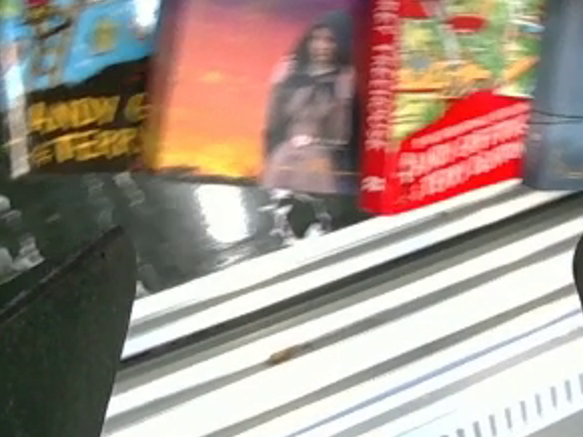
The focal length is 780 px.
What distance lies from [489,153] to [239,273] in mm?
140

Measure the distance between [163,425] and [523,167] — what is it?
22.8 cm

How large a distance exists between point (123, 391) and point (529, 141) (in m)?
0.24

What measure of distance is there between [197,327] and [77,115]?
126 mm

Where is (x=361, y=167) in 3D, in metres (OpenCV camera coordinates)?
(0.033, -0.024, 0.365)

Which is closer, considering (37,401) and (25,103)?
(37,401)

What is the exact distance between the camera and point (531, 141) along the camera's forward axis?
39.6cm

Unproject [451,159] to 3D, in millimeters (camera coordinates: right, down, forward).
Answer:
(77, -28, 366)

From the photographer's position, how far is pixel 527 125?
0.40 meters

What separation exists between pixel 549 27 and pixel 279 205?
0.17 metres

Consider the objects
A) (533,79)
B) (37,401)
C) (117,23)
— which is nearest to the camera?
(37,401)

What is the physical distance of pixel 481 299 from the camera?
0.45m

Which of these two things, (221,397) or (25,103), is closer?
(25,103)

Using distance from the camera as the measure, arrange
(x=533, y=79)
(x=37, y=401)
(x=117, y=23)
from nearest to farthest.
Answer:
1. (x=37, y=401)
2. (x=117, y=23)
3. (x=533, y=79)

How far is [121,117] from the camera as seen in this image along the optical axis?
13.68 inches

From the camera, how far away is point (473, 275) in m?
0.45

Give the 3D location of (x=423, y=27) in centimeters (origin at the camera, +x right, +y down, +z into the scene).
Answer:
(5.7, -8.3, 33.0)

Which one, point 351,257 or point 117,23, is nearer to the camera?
point 117,23

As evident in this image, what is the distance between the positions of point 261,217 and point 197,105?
0.09m

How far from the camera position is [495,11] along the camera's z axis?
0.36 metres

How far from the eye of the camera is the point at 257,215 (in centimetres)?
39.8

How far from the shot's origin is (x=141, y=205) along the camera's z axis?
380mm

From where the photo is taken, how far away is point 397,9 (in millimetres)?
319
